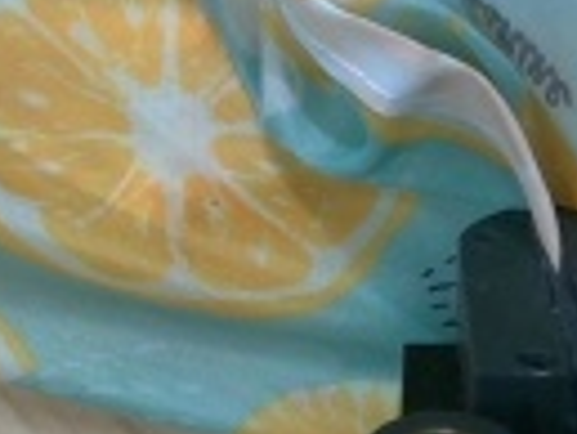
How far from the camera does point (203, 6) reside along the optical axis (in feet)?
0.396

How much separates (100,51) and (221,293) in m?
0.035

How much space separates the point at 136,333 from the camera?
0.104m

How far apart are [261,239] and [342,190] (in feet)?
0.034

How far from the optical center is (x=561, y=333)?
0.265 ft

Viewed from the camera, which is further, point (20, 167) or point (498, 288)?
point (20, 167)

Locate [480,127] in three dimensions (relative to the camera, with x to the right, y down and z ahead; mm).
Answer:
(21, -10, 102)

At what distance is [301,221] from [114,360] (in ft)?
0.080

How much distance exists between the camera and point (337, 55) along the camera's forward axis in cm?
10.6

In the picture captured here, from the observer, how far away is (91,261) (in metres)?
0.104

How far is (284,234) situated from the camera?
0.107 m

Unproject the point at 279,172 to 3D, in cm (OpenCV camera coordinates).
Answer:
(-0.1, -0.5, 11.2)

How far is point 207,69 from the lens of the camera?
0.389 feet

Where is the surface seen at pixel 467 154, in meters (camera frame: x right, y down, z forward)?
(0.020, -0.007, 0.107)

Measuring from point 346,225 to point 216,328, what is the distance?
1.8 centimetres

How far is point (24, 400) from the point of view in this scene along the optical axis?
104 mm

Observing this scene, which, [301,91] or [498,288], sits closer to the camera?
[498,288]

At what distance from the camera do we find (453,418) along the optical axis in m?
0.074

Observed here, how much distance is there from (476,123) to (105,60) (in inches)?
1.77

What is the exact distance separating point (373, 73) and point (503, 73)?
0.014 metres
